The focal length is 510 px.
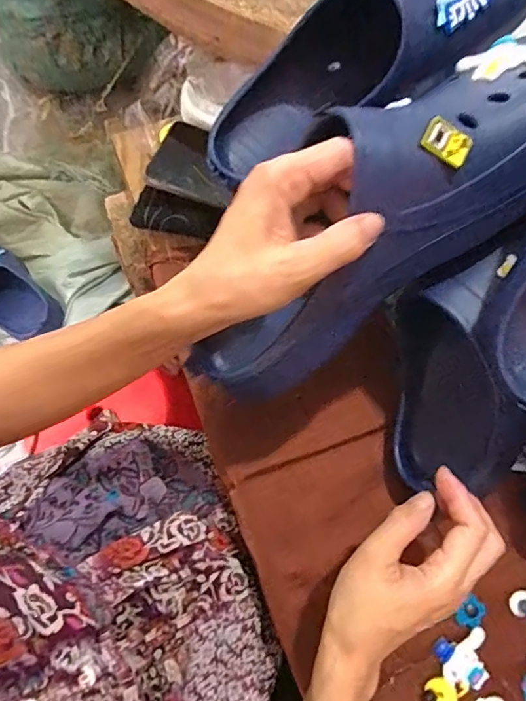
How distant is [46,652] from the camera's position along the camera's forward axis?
294 mm

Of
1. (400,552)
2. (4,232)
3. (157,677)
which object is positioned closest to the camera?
(400,552)

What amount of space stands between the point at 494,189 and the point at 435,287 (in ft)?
0.233

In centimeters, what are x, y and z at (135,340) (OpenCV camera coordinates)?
(-7.3, -0.5, 30.3)

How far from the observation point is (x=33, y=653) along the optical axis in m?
0.282

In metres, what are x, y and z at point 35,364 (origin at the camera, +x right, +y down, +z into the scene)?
(-0.139, 0.009, 0.328)

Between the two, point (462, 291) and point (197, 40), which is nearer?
point (462, 291)

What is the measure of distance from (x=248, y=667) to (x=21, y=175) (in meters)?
1.020

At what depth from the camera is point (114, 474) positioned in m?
0.497

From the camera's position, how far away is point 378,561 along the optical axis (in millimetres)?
303

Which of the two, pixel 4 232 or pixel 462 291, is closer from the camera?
pixel 462 291

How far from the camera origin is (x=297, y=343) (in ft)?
1.016

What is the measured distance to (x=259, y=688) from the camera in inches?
18.33

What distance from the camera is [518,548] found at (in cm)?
41.2

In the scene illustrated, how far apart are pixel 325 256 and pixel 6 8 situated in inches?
53.36

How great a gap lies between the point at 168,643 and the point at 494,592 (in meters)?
0.282

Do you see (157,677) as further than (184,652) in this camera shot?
No

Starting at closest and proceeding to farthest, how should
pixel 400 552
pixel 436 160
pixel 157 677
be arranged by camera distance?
pixel 436 160 → pixel 400 552 → pixel 157 677

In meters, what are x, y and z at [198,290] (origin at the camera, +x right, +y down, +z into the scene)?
(-0.033, -0.031, 0.271)

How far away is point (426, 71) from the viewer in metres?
0.348

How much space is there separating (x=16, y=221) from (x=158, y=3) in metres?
0.747

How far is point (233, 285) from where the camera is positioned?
0.860 ft

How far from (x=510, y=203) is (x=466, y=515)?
19.2 cm
